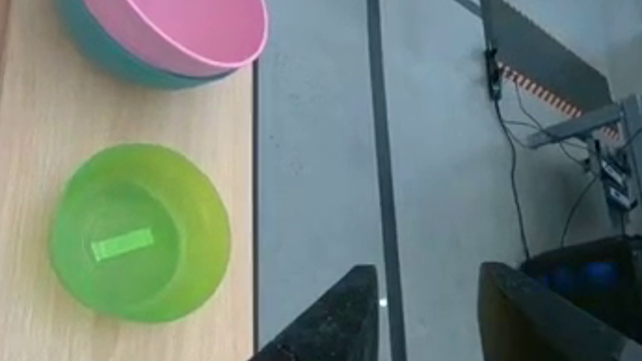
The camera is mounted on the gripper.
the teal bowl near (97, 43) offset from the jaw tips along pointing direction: 30.1 cm
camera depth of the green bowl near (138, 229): 42.7 cm
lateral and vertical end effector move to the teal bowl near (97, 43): left: 18.7 cm; up: 0.4 cm
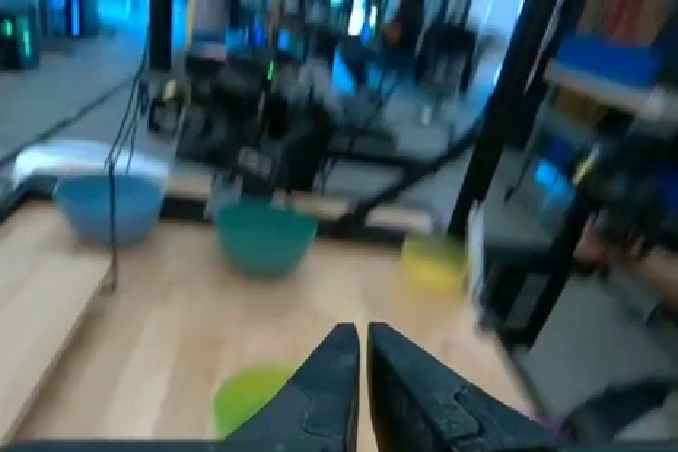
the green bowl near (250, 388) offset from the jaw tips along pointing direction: 30.3 cm
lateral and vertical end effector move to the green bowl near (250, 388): left: 8.4 cm; down: 21.8 cm
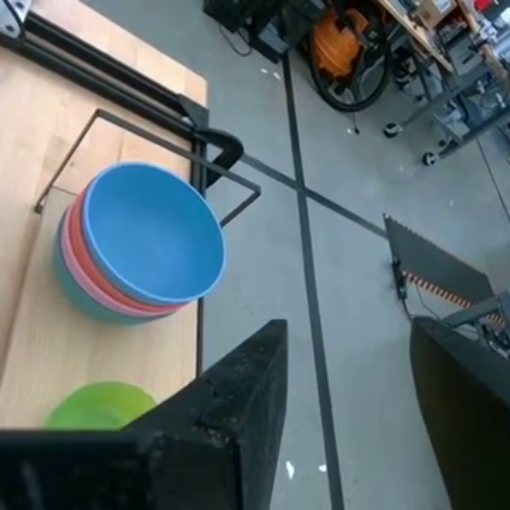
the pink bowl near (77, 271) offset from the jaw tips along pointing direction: 27.7 cm
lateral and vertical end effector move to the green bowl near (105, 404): left: 20.2 cm; down: 23.1 cm
